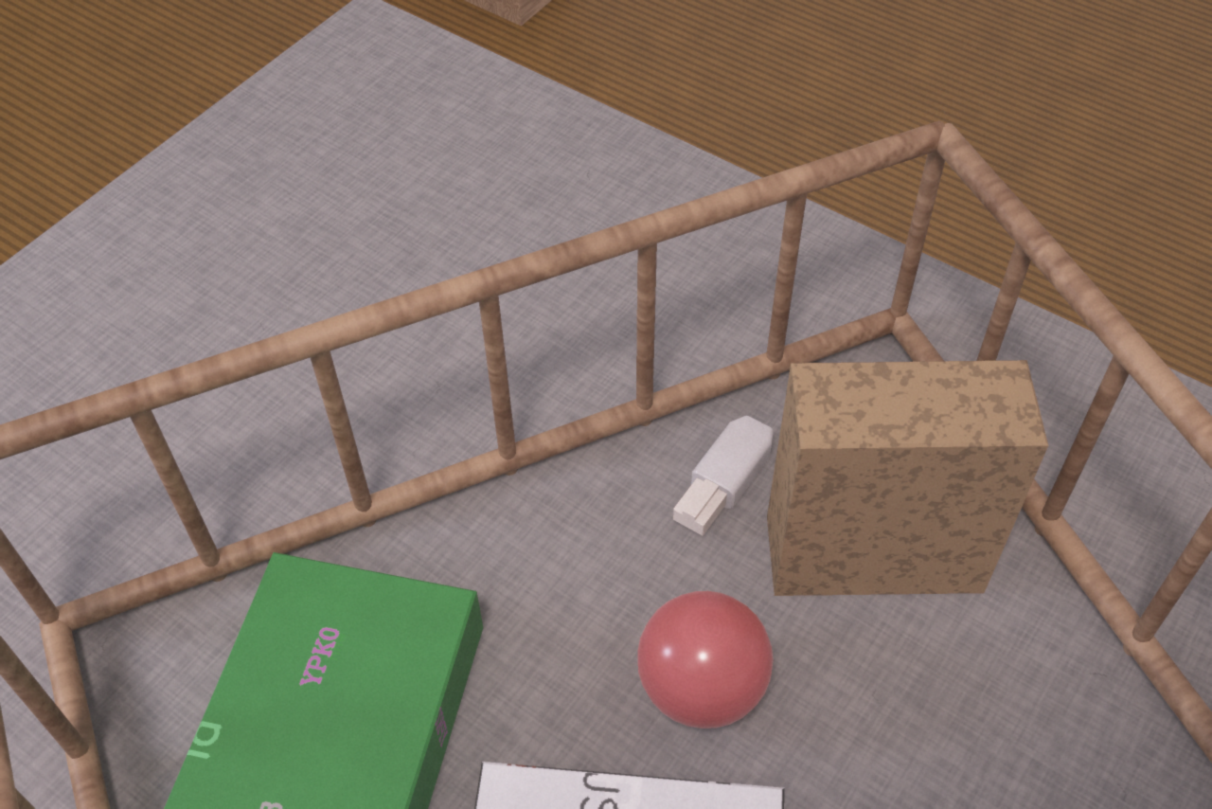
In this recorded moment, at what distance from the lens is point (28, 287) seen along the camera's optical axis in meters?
0.514

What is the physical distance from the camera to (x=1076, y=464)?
1.340 feet

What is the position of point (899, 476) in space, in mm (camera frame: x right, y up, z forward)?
(82, -20, 375)

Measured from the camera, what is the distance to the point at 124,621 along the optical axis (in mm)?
427

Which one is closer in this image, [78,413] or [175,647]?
[78,413]

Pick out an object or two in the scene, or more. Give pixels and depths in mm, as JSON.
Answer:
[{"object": "ball", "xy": [704, 659], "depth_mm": 375}, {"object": "plug", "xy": [724, 473], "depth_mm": 444}]

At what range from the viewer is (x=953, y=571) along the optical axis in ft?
1.369

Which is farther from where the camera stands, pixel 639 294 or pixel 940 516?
pixel 639 294

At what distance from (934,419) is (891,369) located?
2.0 cm

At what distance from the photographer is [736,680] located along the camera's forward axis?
0.377m

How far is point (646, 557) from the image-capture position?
439 millimetres

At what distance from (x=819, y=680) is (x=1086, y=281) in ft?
0.468

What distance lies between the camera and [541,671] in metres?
0.415

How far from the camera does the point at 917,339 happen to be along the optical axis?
1.574ft

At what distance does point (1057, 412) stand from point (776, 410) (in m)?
0.099

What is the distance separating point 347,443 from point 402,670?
0.234ft

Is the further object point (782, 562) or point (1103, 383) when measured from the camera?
point (782, 562)

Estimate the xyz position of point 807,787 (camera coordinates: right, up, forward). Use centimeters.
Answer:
(5.9, -11.2, 39.1)
